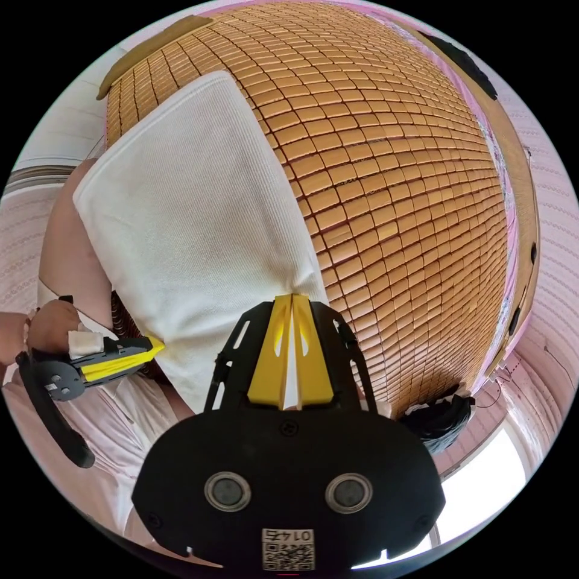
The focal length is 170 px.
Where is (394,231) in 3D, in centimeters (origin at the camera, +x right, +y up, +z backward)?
(15.6, 9.8, -21.8)

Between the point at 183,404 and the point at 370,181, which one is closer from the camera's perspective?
the point at 370,181

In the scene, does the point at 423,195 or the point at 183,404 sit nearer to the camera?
the point at 423,195

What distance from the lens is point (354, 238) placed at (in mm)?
215

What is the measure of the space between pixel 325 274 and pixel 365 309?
0.090 m

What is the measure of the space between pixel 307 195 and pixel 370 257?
0.124 meters

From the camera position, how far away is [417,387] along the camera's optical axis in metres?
0.368

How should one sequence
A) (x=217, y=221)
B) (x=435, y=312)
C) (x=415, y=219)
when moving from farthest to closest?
(x=435, y=312), (x=415, y=219), (x=217, y=221)

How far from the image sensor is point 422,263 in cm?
23.9

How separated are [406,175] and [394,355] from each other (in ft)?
1.083

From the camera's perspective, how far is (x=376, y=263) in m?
0.232

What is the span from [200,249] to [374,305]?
260mm

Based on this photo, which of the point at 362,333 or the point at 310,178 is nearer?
the point at 310,178

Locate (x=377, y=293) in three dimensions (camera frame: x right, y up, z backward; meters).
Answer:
(0.137, 0.005, -0.248)

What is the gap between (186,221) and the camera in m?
0.157

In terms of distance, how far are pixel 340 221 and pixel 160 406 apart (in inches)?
20.41

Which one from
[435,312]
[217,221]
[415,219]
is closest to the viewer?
[217,221]

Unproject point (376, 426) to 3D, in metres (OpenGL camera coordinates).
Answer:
(0.029, -0.044, -0.043)

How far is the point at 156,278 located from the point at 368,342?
348 mm

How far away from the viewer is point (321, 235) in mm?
210

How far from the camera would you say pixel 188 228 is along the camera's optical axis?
16.1 centimetres

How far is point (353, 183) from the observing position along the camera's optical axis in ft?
0.617

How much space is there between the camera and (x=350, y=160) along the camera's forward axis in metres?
0.177
